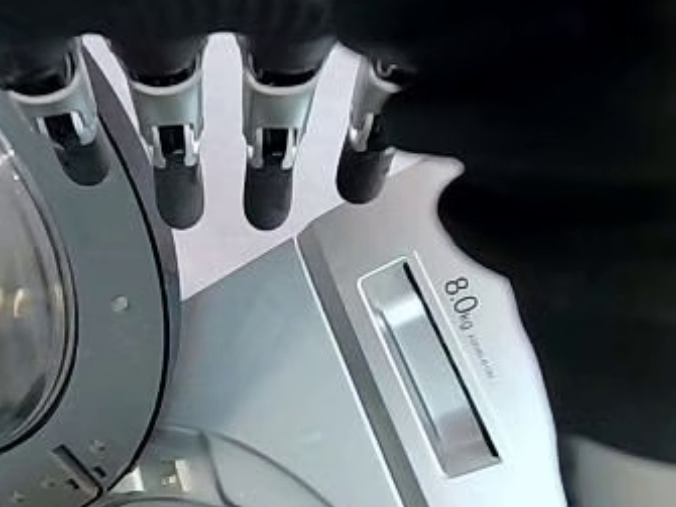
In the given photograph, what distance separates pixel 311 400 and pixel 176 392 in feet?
0.33

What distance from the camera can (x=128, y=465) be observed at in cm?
39.4

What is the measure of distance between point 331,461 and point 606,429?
1.028 ft

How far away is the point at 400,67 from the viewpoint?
2.79 inches

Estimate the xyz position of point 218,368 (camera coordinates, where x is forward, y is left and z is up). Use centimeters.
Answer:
(40.2, 7.8, -7.5)

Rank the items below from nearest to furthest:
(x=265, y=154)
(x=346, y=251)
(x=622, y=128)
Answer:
(x=622, y=128), (x=265, y=154), (x=346, y=251)

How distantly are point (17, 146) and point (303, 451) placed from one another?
23.4cm

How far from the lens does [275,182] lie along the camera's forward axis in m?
0.18

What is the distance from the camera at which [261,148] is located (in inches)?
6.54

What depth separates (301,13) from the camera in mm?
80

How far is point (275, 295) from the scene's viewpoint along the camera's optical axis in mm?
394

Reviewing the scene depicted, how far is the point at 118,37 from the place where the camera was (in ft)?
0.28

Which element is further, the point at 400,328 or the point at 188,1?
the point at 400,328

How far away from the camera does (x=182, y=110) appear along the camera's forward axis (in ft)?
0.51

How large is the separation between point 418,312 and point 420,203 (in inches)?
2.43

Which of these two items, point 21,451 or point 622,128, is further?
point 21,451

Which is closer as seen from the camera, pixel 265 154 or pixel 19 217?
pixel 265 154

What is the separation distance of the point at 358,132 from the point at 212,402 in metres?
0.29

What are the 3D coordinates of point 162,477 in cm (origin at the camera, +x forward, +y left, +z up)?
(40.8, 11.9, -15.3)

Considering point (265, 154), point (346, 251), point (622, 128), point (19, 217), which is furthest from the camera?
point (346, 251)

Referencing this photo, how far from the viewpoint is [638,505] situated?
0.08m

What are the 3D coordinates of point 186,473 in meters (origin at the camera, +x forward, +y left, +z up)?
(0.402, 0.100, -0.147)

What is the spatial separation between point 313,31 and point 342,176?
88mm
